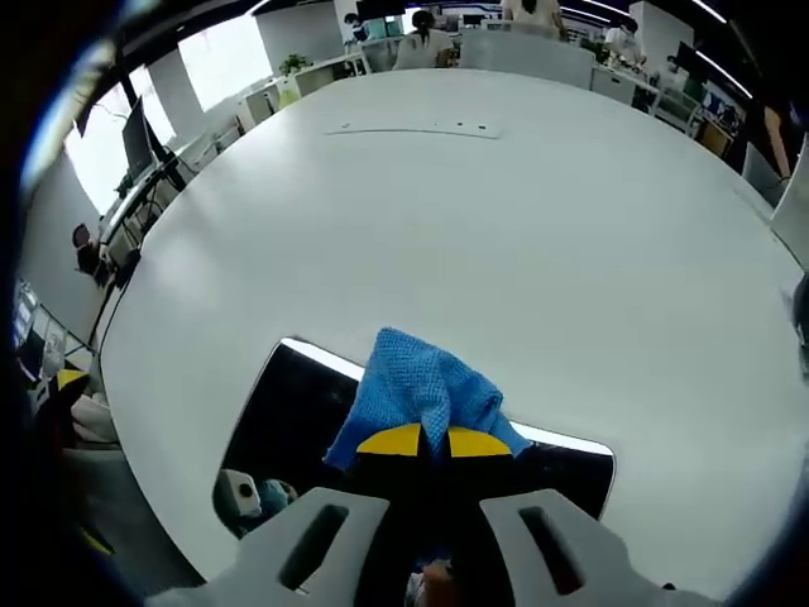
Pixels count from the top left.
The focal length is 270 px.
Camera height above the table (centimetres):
15.0
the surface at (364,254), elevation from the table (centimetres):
0.0
